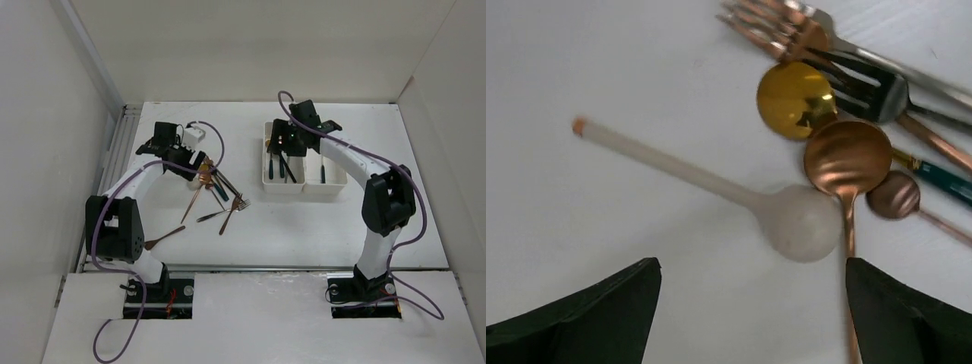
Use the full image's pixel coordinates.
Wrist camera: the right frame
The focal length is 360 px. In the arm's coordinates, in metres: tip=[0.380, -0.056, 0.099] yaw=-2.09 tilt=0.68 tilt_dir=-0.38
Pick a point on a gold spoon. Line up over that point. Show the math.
Gold spoon: pixel (796, 99)
Where the gripper would land: (768, 226)
Offset right in the picture ≈ 0.016 m
Offset up in the picture ≈ 0.074 m
Picture right, in the arm's axes = (cos(yaw), sin(yaw)) = (cos(-2.09), sin(-2.09)) = (-0.496, -0.868)
Picture up, in the arm's axes = (-sin(yaw), cos(yaw)) = (0.868, -0.496)
Move = offset right * picture right + offset up * picture up = 0.016 * (-0.496, -0.868) + 0.074 * (0.868, -0.496) = (0.056, -0.051) m
New position = tip + move = (0.380, -0.056) + (0.056, -0.051) = (0.436, -0.107) m
Distance to move = sqrt(0.056^2 + (-0.051)^2) = 0.076 m
Already lined up (within 0.02 m)? 0.076 >= 0.02, so no
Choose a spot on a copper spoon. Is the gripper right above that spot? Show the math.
Copper spoon: pixel (846, 156)
Where the gripper would land: (768, 226)
Offset right in the picture ≈ 0.045 m
Offset up in the picture ≈ 0.043 m
Picture right, in the arm's axes = (cos(yaw), sin(yaw)) = (cos(-2.09), sin(-2.09)) = (-0.496, -0.868)
Picture up, in the arm's axes = (-sin(yaw), cos(yaw)) = (0.868, -0.496)
Move = offset right * picture right + offset up * picture up = 0.045 * (-0.496, -0.868) + 0.043 * (0.868, -0.496) = (0.015, -0.060) m
New position = tip + move = (0.380, -0.056) + (0.015, -0.060) = (0.395, -0.116) m
Distance to move = sqrt(0.015^2 + (-0.060)^2) = 0.062 m
Lined up (within 0.02 m)? 0.062 >= 0.02, so no
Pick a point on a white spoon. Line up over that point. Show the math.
White spoon: pixel (799, 222)
Where the gripper would land: (768, 226)
Offset right in the picture ≈ 0.019 m
Offset up in the picture ≈ 0.004 m
Picture right, in the arm's axes = (cos(yaw), sin(yaw)) = (cos(-2.09), sin(-2.09)) = (-0.496, -0.868)
Picture up, in the arm's axes = (-sin(yaw), cos(yaw)) = (0.868, -0.496)
Move = offset right * picture right + offset up * picture up = 0.019 * (-0.496, -0.868) + 0.004 * (0.868, -0.496) = (-0.006, -0.018) m
New position = tip + move = (0.380, -0.056) + (-0.006, -0.018) = (0.374, -0.074) m
Distance to move = sqrt((-0.006)^2 + (-0.018)^2) = 0.019 m
Already lined up (within 0.02 m)? 0.019 < 0.02, so yes
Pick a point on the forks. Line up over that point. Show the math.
Forks: pixel (889, 96)
Where the gripper would land: (768, 226)
Offset right in the picture ≈ 0.065 m
Offset up in the picture ≈ 0.074 m
Picture right, in the arm's axes = (cos(yaw), sin(yaw)) = (cos(-2.09), sin(-2.09)) = (-0.496, -0.868)
Picture up, in the arm's axes = (-sin(yaw), cos(yaw)) = (0.868, -0.496)
Move = offset right * picture right + offset up * picture up = 0.065 * (-0.496, -0.868) + 0.074 * (0.868, -0.496) = (0.032, -0.093) m
New position = tip + move = (0.380, -0.056) + (0.032, -0.093) = (0.412, -0.149) m
Distance to move = sqrt(0.032^2 + (-0.093)^2) = 0.098 m
Already lined up (within 0.02 m)? 0.098 >= 0.02, so no
